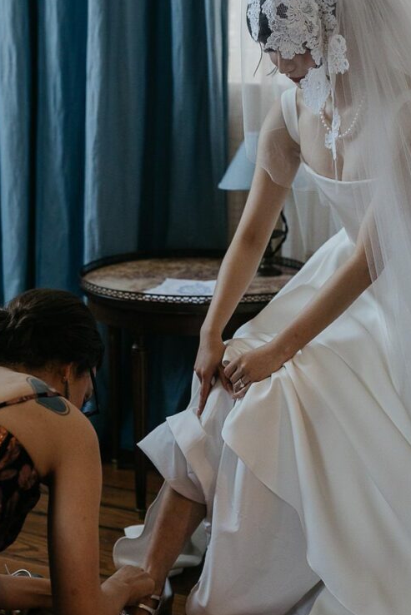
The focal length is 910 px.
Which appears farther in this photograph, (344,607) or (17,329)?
(344,607)

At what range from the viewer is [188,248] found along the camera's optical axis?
110 inches

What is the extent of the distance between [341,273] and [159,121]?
3.76ft

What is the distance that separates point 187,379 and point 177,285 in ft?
1.71

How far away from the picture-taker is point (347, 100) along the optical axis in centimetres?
189

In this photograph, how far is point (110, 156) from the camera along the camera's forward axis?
2712mm

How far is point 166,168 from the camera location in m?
2.86

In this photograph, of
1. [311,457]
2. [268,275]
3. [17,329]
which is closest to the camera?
[17,329]

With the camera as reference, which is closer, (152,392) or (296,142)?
(296,142)

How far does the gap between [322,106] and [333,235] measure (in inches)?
23.0

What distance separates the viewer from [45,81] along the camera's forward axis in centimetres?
282

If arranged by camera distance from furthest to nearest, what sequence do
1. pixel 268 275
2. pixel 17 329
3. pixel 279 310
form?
1. pixel 268 275
2. pixel 279 310
3. pixel 17 329

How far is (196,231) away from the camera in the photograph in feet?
9.34

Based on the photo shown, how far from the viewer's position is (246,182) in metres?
2.45

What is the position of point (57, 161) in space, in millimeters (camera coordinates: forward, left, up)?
(2832, 461, 453)

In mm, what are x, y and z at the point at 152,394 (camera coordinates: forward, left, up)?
(2905, 168, -277)

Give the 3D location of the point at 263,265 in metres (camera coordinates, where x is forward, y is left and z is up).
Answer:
(2.59, -0.17, 0.12)

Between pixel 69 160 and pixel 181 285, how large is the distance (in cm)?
70

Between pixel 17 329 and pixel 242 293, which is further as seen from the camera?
pixel 242 293

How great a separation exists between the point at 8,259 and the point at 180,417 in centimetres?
114

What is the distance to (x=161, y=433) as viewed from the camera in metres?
1.99

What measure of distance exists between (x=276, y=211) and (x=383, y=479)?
0.76m

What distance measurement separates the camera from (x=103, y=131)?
269 cm
